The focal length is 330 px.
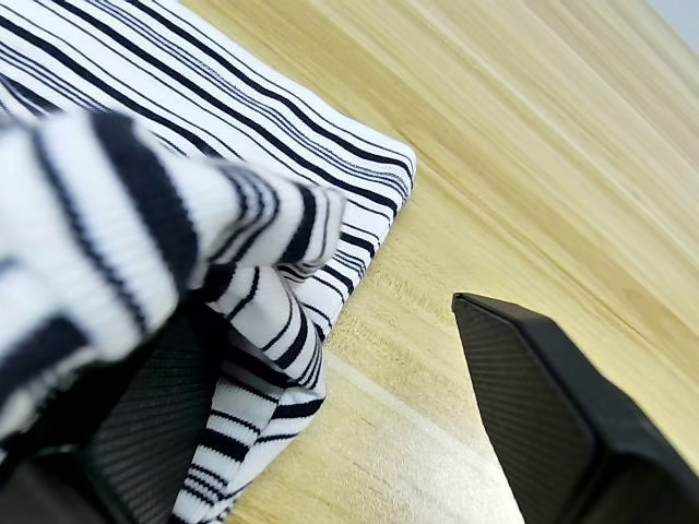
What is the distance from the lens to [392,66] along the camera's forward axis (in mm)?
194

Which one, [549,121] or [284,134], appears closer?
[284,134]

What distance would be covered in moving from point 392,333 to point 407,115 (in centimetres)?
12.4

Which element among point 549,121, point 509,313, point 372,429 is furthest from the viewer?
point 549,121

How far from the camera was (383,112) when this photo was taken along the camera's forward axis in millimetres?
172

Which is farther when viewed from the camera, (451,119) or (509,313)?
(451,119)

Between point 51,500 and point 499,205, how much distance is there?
0.200 m

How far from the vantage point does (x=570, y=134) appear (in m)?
0.250

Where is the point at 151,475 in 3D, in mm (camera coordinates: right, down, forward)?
(-36, 36, 61)

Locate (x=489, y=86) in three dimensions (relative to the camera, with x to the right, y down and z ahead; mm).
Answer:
(99, -135, 231)

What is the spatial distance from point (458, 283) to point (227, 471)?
0.112 metres

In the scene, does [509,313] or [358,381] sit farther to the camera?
[358,381]

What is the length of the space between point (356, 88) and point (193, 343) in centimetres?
15.3

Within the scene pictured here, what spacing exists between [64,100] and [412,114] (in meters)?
0.153

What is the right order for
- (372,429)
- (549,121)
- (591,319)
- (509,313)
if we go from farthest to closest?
(549,121) > (591,319) > (372,429) > (509,313)

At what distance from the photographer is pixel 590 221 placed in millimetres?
214

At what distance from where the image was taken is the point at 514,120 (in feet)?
0.746

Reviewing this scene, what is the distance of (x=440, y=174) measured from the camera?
0.565ft

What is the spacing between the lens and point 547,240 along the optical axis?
0.615 feet

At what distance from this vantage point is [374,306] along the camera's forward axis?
0.125 meters

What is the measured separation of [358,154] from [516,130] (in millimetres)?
139

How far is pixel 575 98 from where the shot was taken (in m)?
0.277

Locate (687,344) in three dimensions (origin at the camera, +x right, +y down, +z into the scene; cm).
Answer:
(21.4, 4.0, 20.6)
